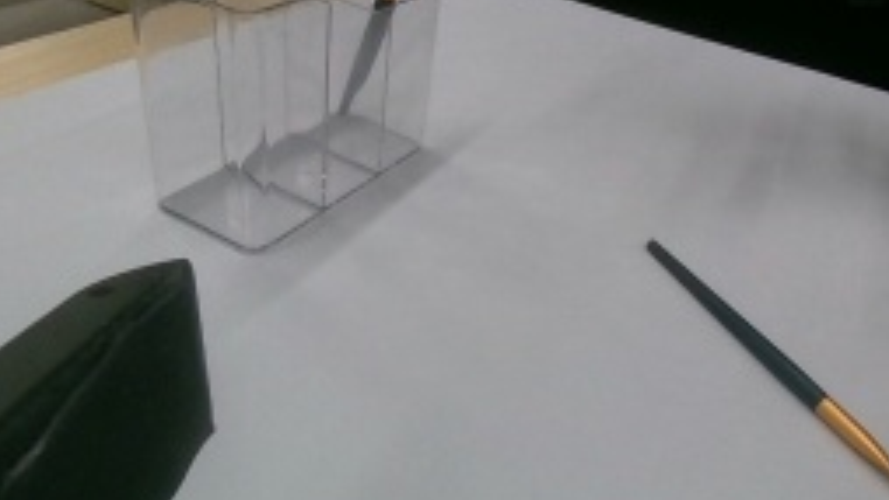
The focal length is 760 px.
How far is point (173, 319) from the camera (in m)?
0.080
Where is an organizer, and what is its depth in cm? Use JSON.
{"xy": [285, 71], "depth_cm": 27.7}
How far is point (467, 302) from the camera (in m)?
0.302
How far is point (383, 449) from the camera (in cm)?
23.8
